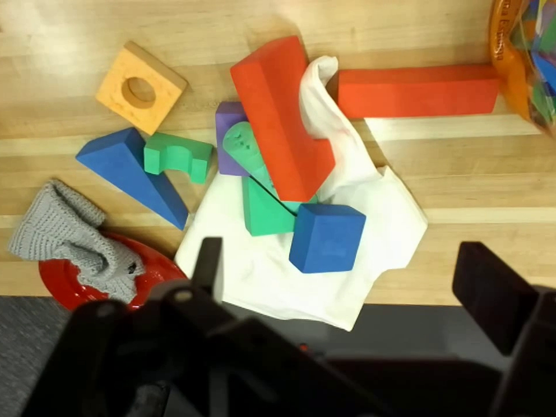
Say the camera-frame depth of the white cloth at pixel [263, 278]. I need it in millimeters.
602 millimeters
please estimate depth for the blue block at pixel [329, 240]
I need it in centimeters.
50 centimeters
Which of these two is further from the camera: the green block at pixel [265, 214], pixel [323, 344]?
Pixel [323, 344]
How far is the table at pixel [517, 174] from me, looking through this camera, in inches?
20 inches
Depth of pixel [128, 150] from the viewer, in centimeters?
51 centimeters
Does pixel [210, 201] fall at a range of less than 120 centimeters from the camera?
Yep
